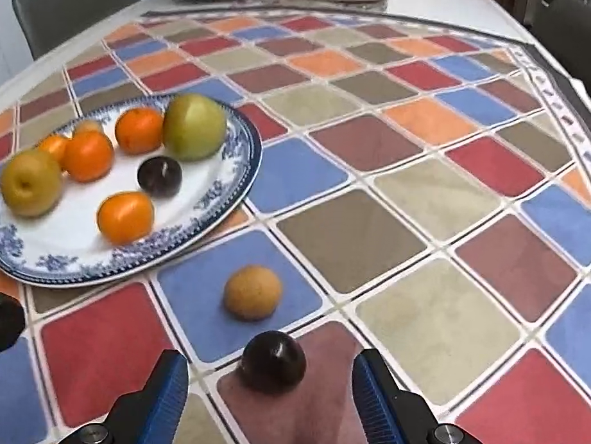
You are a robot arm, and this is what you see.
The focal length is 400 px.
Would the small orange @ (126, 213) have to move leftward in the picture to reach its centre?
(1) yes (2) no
(2)
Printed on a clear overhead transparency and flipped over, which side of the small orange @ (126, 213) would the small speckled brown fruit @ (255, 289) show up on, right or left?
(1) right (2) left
(2)
